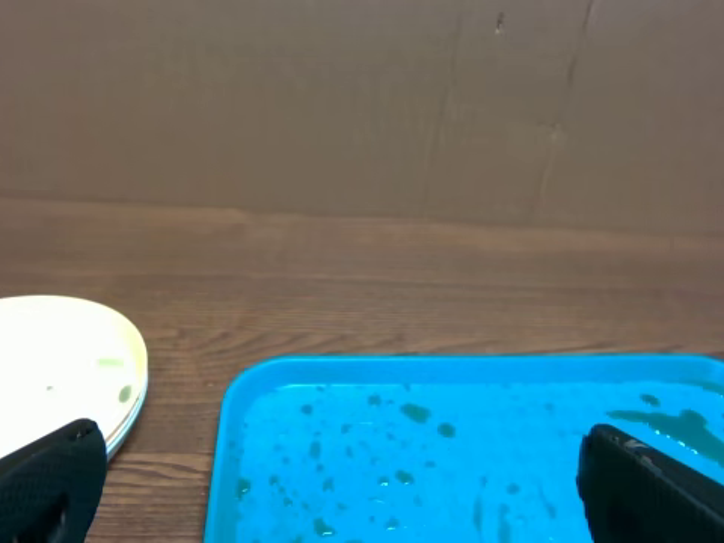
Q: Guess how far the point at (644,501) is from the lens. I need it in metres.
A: 0.077 m
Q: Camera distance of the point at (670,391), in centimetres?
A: 38.4 cm
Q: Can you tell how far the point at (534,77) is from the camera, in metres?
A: 0.573 m
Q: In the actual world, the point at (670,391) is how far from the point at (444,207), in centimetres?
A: 33.7 cm
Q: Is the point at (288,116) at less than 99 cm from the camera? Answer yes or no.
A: yes
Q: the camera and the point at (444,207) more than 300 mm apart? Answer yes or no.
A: yes
